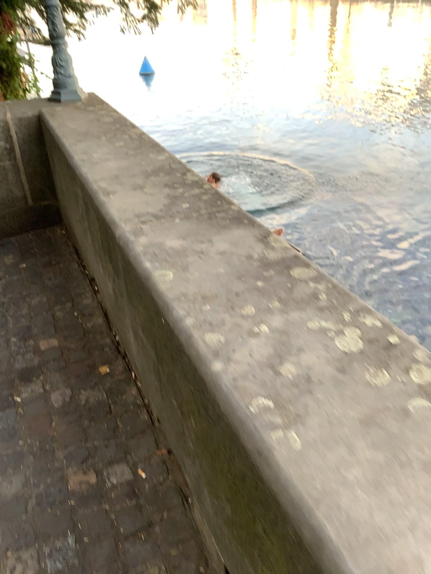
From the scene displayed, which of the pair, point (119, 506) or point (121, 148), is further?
point (121, 148)

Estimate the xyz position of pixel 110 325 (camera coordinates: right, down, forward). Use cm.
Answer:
(-52, 19, 233)

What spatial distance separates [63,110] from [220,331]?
2.46 meters

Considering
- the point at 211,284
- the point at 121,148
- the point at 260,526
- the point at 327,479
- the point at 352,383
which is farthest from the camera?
the point at 121,148

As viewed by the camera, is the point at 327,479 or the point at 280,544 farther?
the point at 280,544

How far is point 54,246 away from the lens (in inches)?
124

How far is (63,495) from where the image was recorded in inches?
61.1

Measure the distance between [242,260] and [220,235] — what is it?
166mm

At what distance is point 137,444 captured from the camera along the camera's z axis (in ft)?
5.61

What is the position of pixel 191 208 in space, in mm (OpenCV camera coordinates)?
(-87, -262, 1639)

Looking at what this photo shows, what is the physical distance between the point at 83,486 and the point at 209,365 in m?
0.88

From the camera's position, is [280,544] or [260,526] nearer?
[280,544]

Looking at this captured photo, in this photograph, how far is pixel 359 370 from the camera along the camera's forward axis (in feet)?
3.10

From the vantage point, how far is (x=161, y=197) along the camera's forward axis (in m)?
1.73

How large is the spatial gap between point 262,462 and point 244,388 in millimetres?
161

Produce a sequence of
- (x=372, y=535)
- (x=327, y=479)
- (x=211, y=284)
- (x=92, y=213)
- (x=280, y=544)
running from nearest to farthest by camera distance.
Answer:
(x=372, y=535), (x=327, y=479), (x=280, y=544), (x=211, y=284), (x=92, y=213)

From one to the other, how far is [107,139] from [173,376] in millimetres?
1583

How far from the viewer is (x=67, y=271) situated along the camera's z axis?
2.85m

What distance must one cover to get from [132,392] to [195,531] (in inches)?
25.5

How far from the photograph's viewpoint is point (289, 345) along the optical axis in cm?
102

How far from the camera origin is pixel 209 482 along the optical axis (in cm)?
116

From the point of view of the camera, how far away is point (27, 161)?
3131 mm

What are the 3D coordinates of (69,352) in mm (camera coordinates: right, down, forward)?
(-666, 303, 2182)
